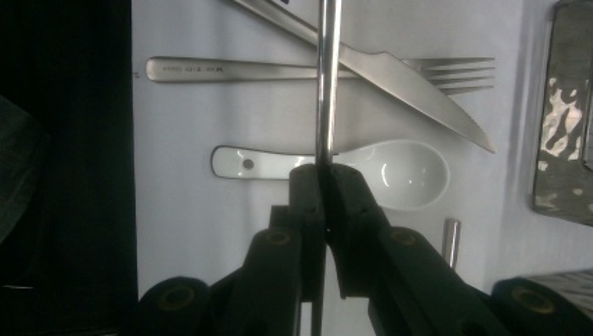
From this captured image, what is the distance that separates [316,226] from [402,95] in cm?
13.6

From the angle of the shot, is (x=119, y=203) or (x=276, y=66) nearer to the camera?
(x=276, y=66)

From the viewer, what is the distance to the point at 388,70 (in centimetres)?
17.6

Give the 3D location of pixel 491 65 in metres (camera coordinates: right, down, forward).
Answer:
(0.132, -0.069, 0.204)

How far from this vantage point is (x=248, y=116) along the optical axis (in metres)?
0.17

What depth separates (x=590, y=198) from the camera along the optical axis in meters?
0.18

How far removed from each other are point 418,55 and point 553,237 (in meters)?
0.18

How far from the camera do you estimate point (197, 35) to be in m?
0.16

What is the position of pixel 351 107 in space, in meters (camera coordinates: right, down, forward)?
(0.034, -0.037, 0.183)

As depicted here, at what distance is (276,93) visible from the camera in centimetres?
17.2

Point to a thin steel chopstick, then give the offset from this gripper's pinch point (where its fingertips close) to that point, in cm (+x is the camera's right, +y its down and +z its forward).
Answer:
[326,84], offset (0.0, -3.0, -2.8)

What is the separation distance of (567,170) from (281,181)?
0.19 metres

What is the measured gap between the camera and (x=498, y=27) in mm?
202

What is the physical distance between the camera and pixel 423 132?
7.74 inches

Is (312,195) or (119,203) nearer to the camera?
(312,195)

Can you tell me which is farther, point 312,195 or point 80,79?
point 80,79

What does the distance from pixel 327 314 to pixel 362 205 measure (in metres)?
0.15

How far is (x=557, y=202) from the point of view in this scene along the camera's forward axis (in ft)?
0.66
